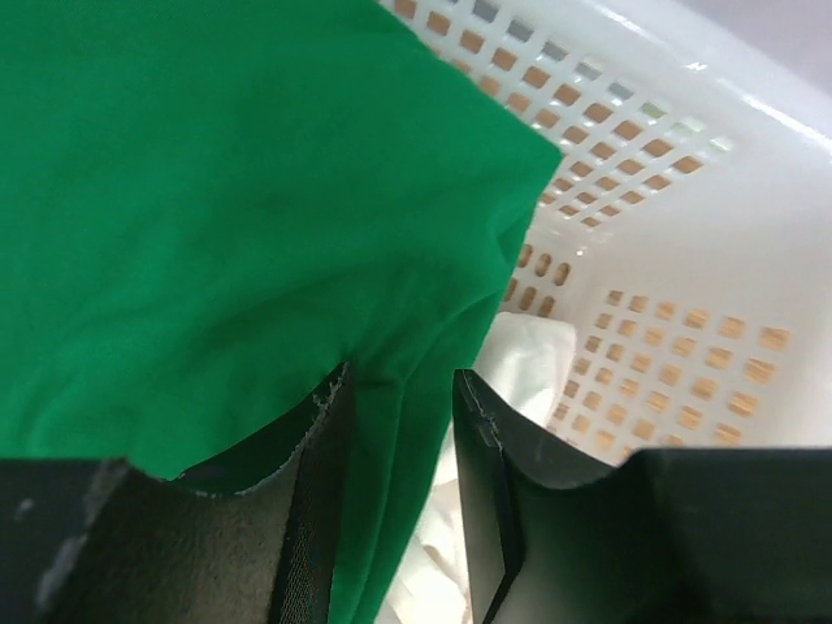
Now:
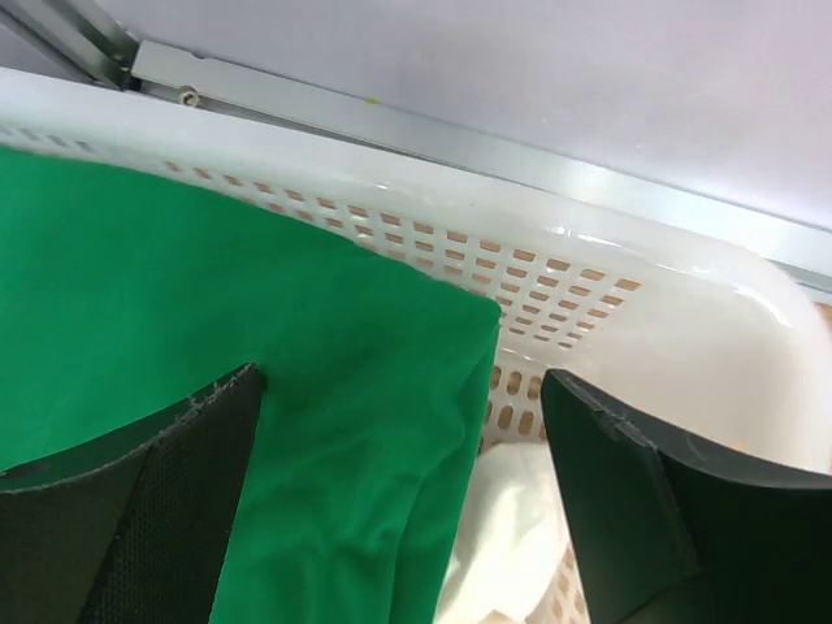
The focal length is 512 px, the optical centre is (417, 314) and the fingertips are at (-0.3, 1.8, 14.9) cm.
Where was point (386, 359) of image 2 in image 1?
[433, 185]
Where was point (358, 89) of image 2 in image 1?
out of view
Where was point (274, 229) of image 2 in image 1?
out of view
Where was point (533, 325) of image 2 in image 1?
[570, 192]
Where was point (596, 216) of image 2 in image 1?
[742, 54]
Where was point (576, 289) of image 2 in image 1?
[656, 144]
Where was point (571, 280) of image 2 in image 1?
[657, 132]
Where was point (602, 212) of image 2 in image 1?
[751, 51]
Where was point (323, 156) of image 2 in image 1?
out of view
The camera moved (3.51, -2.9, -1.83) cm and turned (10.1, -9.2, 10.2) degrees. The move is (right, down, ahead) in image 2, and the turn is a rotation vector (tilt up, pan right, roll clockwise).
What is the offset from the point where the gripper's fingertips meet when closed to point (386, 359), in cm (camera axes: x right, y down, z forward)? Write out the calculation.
Same point in image 1: (433, 185)
Lens distortion: small
With the camera's turn undone = (433, 185) rotated by (-10.1, 9.2, -10.2) degrees = (499, 268)
Disparity in x = 499 - 386 = 113 px
Pixels from centre = 499 - 417 = 82 px
Depth = (focal length × move right - pixels from centre × move ahead) / disparity = (512 × 3.51 - 82 × (-1.83)) / 113 = (1797.12 - (-150.06)) / 113 = 1947.18 / 113 = 17.2 cm
Right of the camera = (x - centre x) × depth / focal length = (386 - 417) × 17.2 / 512 = -1.0 cm
Down from the camera = (y - centre y) × depth / focal length = (359 - 314) × 17.2 / 512 = 1.5 cm
From the fingertips = (right, down, depth) - fingertips = (-1.0, 1.5, 17.2) - (-0.3, 1.8, 14.9) = (-0.7, -0.3, 2.3) cm
If I closed now, would that point be between the fingertips? no
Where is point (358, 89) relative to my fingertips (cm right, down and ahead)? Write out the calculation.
Same point in image 1: out of view, so can't triangulate
Estimated depth ≈ 25.4 cm
Right of the camera ≈ -3.0 cm
Down from the camera ≈ -11.3 cm
From the fingertips = (right, down, depth) - fingertips = (-3.0, -11.3, 25.4) - (-0.3, 1.8, 14.9) = (-2.7, -13.1, 10.5) cm
If I closed now, would that point be between the fingertips? no
